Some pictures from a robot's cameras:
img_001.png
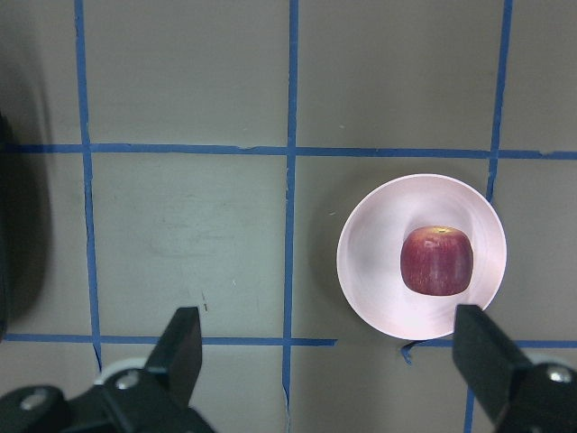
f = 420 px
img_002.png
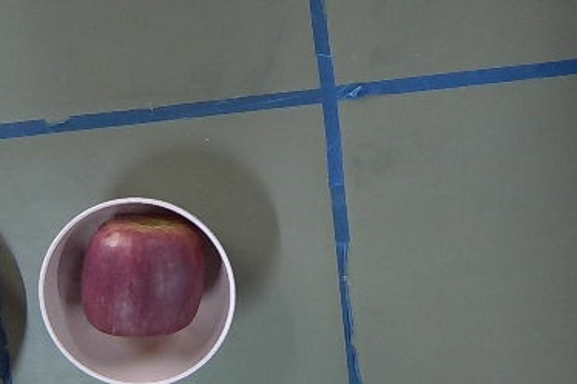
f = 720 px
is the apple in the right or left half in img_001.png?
Right
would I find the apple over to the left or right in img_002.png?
Left
